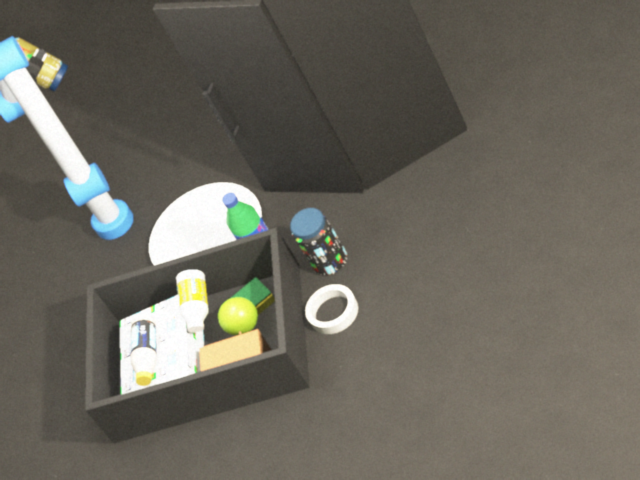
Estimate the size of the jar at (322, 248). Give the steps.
Actual size ≈ 14.0 cm
Opposite edges: (300, 211), (336, 271)
Apparent size = √((336 - 300)² + (271 - 211)²) = 70 px
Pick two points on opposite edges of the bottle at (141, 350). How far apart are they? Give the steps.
Actual size ≈ 4.7 cm
Opposite edges: (131, 350), (156, 350)
Apparent size = 156 - 131 = 25 px
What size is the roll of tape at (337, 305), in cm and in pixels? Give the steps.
Actual size ≈ 9.6 cm
Opposite edges: (310, 322), (353, 296)
Apparent size = √((353 - 310)² + (322 - 296)²) = 50 px
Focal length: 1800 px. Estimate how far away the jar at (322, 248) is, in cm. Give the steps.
Depth = focal length × actual size / apparent size = 1800 × 14.0 / 70 = 360.0 cm
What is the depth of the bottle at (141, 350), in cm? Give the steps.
Depth = focal length × actual size / apparent size = 1800 × 4.7 / 25 = 338.4 cm
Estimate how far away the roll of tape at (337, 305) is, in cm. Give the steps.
Depth = focal length × actual size / apparent size = 1800 × 9.6 / 50 = 345.6 cm
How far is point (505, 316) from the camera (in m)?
3.266
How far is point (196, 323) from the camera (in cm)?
338.1
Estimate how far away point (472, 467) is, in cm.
309.7
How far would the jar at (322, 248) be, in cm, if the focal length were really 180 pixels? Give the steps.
Depth = focal length × actual size / apparent size = 180 × 14.0 / 70 = 36.0 cm
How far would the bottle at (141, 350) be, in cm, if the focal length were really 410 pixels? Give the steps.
Depth = focal length × actual size / apparent size = 410 × 4.7 / 25 = 77.1 cm
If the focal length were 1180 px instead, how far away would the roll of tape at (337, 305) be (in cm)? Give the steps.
Depth = focal length × actual size / apparent size = 1180 × 9.6 / 50 = 226.6 cm
